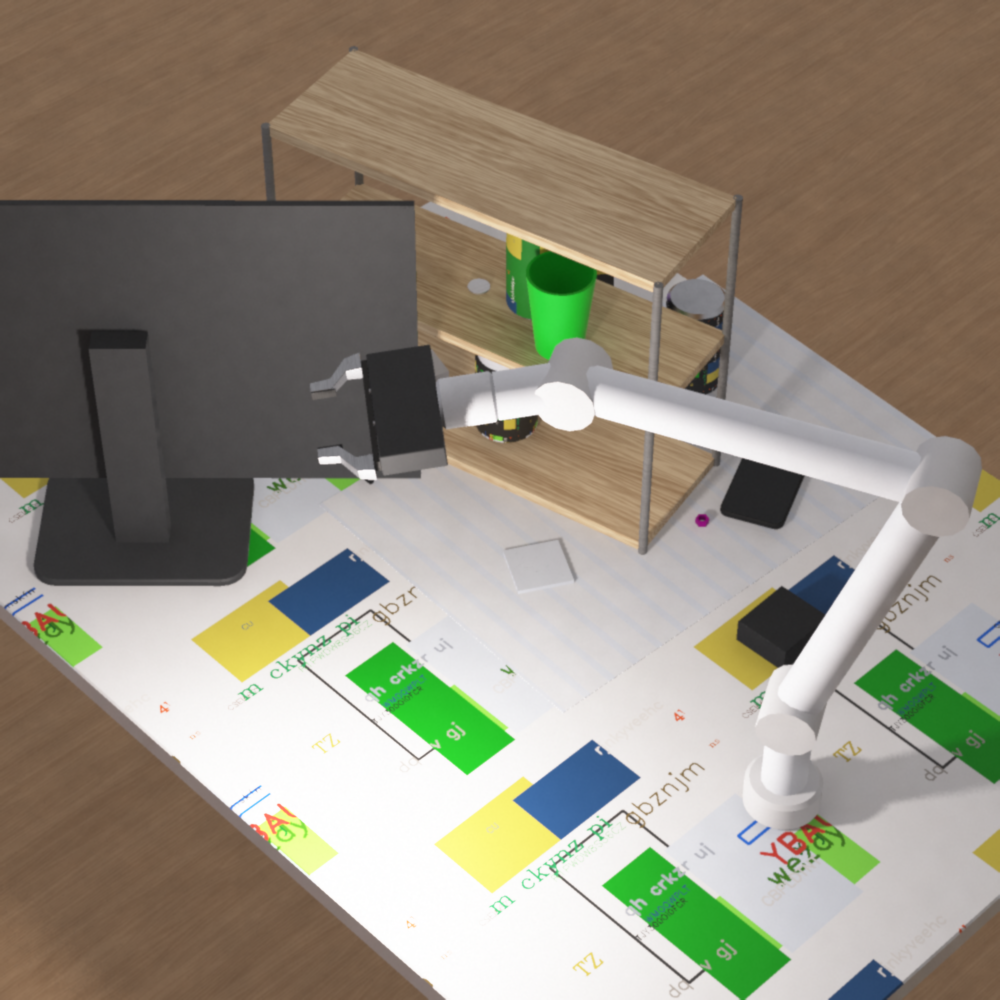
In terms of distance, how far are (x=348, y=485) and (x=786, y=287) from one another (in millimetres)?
1403

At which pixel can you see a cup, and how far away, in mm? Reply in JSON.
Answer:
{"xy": [559, 299], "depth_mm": 2638}

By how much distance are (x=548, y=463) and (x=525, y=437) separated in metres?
0.041

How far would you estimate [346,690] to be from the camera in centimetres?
264.8

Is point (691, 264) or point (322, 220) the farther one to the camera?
point (691, 264)

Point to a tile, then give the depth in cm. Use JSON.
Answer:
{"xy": [538, 566], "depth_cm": 276.1}

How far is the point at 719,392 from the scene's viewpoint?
2.796 m

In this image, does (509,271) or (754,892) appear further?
(509,271)

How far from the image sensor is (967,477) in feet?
7.182

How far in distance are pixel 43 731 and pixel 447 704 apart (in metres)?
0.986

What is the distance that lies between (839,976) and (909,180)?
211.0cm

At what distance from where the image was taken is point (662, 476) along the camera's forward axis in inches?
111.99

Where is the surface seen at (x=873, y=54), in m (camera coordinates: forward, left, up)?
(4.506, -0.630, 0.752)

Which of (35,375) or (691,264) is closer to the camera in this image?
(35,375)

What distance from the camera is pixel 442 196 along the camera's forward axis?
2.617 metres

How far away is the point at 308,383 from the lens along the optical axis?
104.47 inches

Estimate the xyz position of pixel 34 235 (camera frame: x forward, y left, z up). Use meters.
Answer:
(2.519, 0.439, 0.249)

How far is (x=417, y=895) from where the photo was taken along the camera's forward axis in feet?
8.110

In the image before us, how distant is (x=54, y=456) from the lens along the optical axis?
2.725 metres
